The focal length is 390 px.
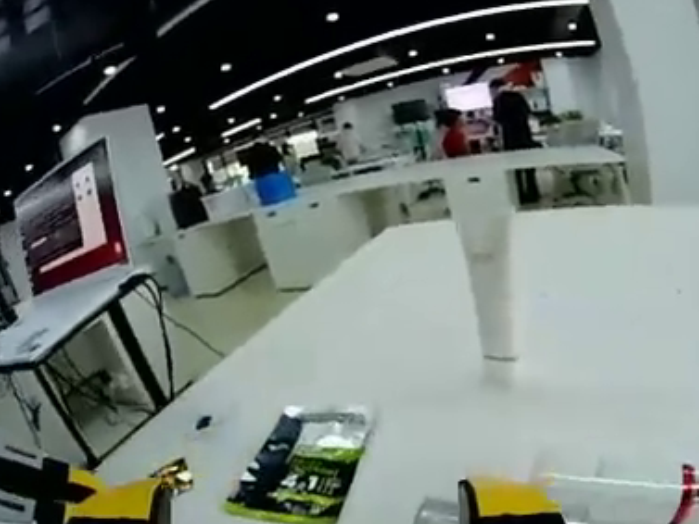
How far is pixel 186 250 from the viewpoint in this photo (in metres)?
3.752

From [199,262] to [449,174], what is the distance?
2.551m

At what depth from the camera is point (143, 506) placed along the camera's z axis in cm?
7.4

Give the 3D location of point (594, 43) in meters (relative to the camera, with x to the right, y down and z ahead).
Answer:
(3.935, -3.620, 4.640)

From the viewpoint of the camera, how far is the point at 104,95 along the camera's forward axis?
152.83 inches

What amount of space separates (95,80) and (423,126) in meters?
4.369

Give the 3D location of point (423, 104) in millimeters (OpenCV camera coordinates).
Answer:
(1112, -2336, 5401)

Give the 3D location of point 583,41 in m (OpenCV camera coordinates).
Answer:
(3.745, -3.627, 4.699)

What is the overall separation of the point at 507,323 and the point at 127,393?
2.094 m

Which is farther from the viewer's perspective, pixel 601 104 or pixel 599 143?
pixel 601 104

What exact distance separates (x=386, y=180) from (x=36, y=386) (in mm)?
2574

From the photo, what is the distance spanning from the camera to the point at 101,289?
20.53 inches

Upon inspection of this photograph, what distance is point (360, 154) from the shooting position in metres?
5.789

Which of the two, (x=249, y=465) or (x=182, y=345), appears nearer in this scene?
(x=249, y=465)

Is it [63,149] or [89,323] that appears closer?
[89,323]

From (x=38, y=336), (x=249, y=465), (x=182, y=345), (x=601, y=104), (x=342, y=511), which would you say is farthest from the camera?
(x=601, y=104)

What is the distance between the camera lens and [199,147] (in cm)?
557.6

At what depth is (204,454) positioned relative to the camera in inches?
14.88

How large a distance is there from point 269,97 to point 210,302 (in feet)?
11.626

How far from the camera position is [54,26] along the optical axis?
0.422 meters

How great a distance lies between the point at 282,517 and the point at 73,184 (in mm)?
638

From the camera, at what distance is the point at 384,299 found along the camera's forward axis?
2.273 ft

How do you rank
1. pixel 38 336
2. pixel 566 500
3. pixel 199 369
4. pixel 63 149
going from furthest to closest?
pixel 63 149 > pixel 199 369 > pixel 38 336 > pixel 566 500
